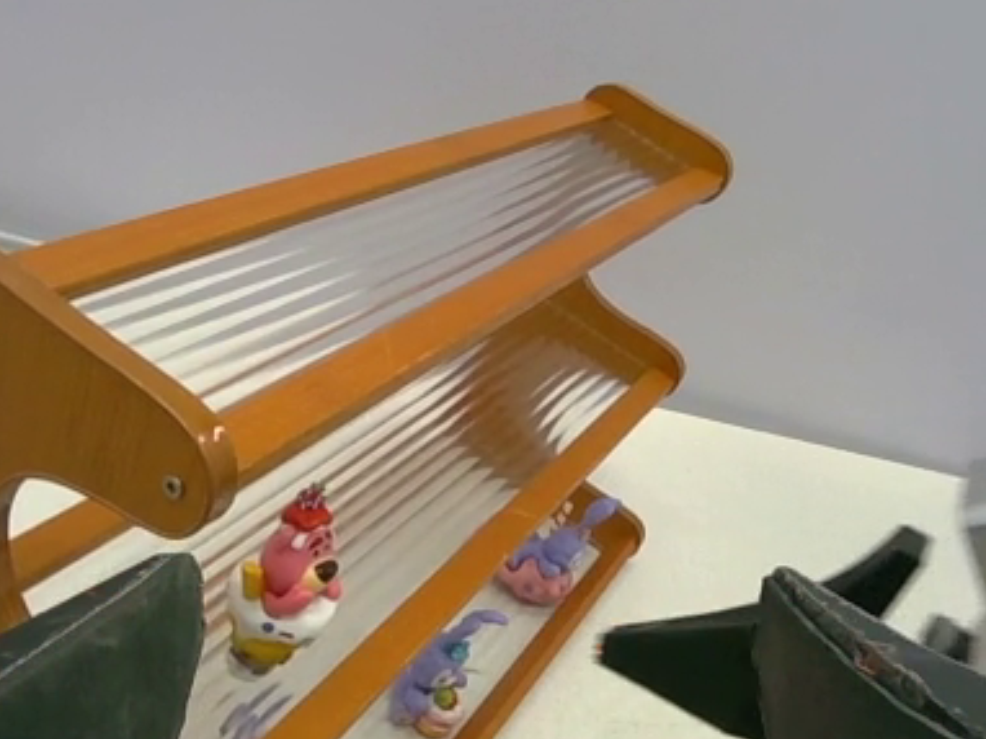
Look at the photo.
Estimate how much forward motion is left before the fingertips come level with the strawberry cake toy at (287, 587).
109 mm
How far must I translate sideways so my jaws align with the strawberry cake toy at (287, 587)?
left 73 mm
